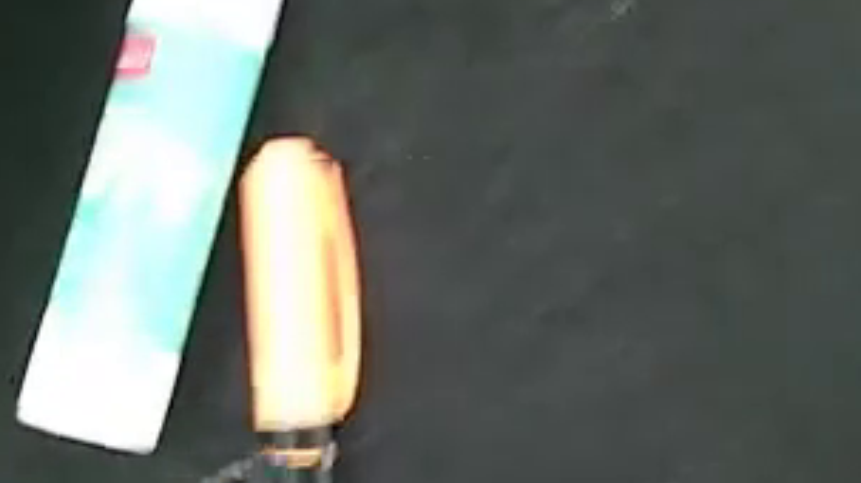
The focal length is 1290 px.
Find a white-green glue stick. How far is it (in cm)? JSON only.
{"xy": [163, 186], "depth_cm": 18.2}
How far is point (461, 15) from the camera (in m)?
0.21
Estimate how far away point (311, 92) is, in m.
0.21
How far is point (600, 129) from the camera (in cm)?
21.7
